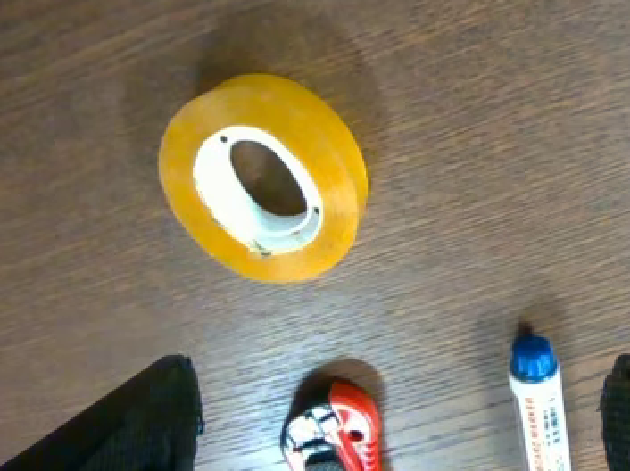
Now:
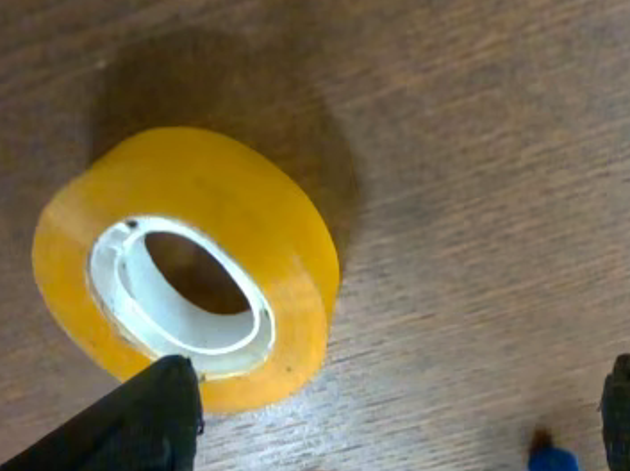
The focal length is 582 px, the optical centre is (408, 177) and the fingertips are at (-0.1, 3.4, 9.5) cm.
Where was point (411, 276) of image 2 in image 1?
[420, 188]
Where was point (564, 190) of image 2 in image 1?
[530, 120]
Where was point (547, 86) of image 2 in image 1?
[513, 42]
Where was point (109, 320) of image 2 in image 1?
[205, 205]
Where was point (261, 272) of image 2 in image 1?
[315, 169]
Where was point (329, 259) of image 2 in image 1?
[361, 174]
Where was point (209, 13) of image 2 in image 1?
out of view
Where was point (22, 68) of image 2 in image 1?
[153, 33]
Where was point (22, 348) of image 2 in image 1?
[131, 248]
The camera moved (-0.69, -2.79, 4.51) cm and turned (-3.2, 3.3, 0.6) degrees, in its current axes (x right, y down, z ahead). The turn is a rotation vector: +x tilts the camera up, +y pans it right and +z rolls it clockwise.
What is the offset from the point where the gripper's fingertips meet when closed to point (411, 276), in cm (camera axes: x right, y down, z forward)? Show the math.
In image 1: (420, 188)
Lens distortion: small
With the camera's turn undone = (420, 188) rotated by (3.2, -3.3, -0.6) degrees = (386, 156)
Shift in y = 156 - 276 = -120 px
Pixels from centre = 156 - 177 = -21 px
Depth = (focal length · move down - pixels from centre · move ahead) / shift = (582 · (-2.79) - (-21) · 4.51) / (-120) = (-1623.78 - (-94.71)) / (-120) = -1529.07 / (-120) = 12.7 cm
Right of the camera = (x - centre x) · depth / focal length = (411 - 408) · 12.7 / 582 = 0.1 cm
Down from the camera = (y - centre y) · depth / focal length = (276 - 177) · 12.7 / 582 = 2.2 cm
Offset = (right, down, depth) - fingertips = (0.1, 2.2, 12.7) - (-0.1, 3.4, 9.5) = (0.2, -1.2, 3.2) cm
Between the fingers? no
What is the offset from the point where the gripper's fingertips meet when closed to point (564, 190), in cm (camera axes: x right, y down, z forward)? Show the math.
In image 1: (530, 120)
Lens distortion: small
With the camera's turn undone = (530, 120) rotated by (3.2, -3.3, -0.6) degrees = (495, 87)
Shift in y = 87 - 190 = -103 px
Pixels from centre = 87 - 177 = -90 px
Depth = (focal length · move down - pixels from centre · move ahead) / shift = (582 · (-2.79) - (-90) · 4.51) / (-103) = (-1623.78 - (-405.9)) / (-103) = -1217.88 / (-103) = 11.8 cm
Right of the camera = (x - centre x) · depth / focal length = (564 - 408) · 11.8 / 582 = 3.2 cm
Down from the camera = (y - centre y) · depth / focal length = (190 - 177) · 11.8 / 582 = 0.3 cm
Offset = (right, down, depth) - fingertips = (3.2, 0.3, 11.8) - (-0.1, 3.4, 9.5) = (3.3, -3.1, 2.3) cm
Between the fingers? no
